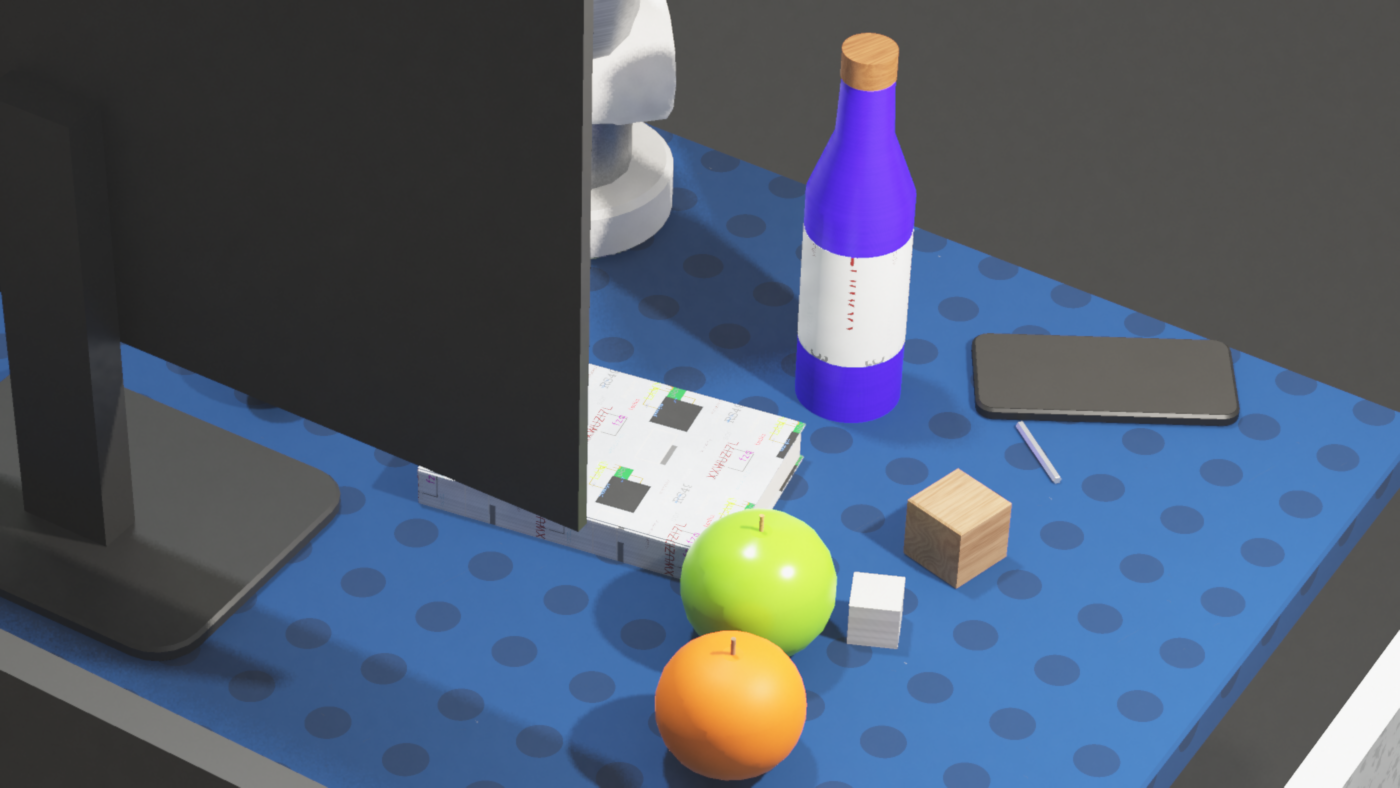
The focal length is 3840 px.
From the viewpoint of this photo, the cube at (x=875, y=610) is 2.0 meters away.
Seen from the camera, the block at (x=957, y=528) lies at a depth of 2.0 meters.
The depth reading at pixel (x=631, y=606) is 2.0 meters.
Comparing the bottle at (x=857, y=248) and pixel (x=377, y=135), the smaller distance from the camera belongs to pixel (x=377, y=135).
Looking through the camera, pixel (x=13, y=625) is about 2.0 meters away.
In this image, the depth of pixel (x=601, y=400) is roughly 2.1 meters.
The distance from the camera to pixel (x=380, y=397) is 1.9 meters.
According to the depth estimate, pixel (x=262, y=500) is 2.1 meters from the camera.
